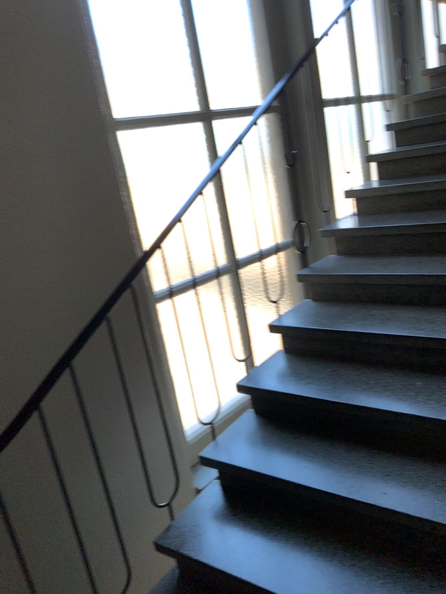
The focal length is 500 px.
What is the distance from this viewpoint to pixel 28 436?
1.80 m

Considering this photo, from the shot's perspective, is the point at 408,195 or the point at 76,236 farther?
the point at 408,195

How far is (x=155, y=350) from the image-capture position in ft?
7.22

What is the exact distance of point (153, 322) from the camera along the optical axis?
219 centimetres

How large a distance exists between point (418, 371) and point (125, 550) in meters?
1.46

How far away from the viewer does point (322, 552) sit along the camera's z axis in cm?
159

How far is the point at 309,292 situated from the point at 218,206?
711 mm

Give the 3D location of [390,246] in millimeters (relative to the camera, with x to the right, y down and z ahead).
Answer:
(857, -227, 2525)

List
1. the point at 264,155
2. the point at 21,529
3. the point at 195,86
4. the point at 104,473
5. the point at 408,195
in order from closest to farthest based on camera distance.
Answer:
the point at 21,529 < the point at 104,473 < the point at 195,86 < the point at 408,195 < the point at 264,155

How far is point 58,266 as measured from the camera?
1857 mm

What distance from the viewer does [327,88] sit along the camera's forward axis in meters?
3.67

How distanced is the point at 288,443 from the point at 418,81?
2894 mm

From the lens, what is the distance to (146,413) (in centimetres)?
220

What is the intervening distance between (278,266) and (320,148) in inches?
30.4

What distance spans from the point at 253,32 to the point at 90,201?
167 centimetres

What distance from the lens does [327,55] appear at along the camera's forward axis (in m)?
3.65

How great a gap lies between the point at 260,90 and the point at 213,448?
7.06 feet

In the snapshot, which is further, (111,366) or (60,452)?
(111,366)

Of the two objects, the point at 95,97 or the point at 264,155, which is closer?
the point at 95,97

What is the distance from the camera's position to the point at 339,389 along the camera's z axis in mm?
1955

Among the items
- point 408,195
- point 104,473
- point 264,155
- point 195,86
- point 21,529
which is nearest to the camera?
point 21,529

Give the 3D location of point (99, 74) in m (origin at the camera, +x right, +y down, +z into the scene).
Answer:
(-0.48, -0.85, 1.96)

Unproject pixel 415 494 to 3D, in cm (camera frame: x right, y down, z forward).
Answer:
(61, 64, 156)
